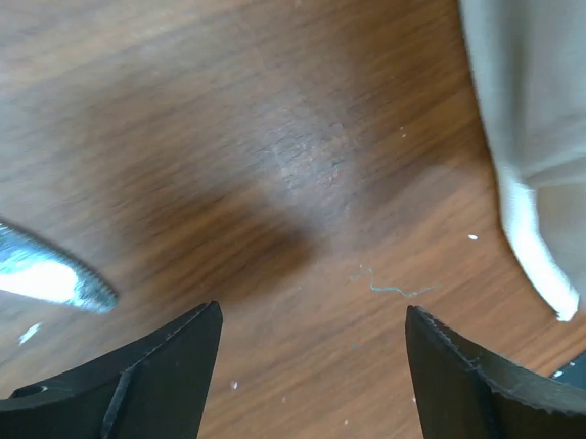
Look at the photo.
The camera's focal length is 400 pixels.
**The gripper tips — how far from the slim silver table knife? I need it in m. No need to be exact.**
0.10 m.

